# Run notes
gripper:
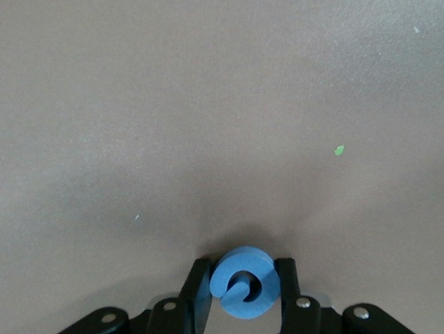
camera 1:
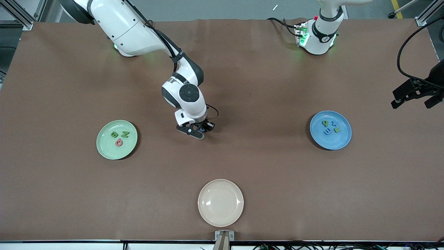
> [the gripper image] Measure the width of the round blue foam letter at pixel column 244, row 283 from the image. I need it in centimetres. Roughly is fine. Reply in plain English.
Roughly 3 cm.
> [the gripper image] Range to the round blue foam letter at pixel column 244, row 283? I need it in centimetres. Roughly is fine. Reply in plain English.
15 cm or so.
